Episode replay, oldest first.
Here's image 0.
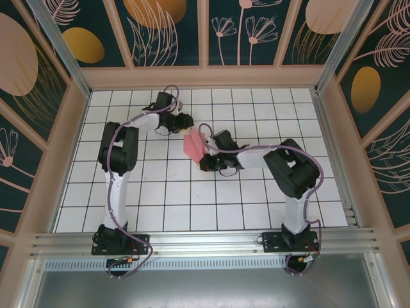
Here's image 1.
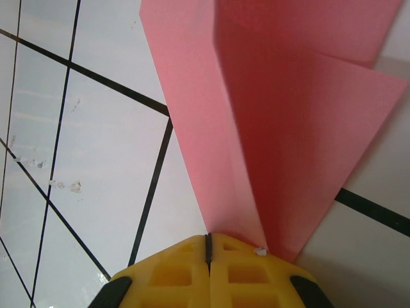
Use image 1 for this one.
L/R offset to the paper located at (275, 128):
1.9 centimeters right.
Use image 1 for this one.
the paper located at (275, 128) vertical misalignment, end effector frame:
4.6 centimeters up.
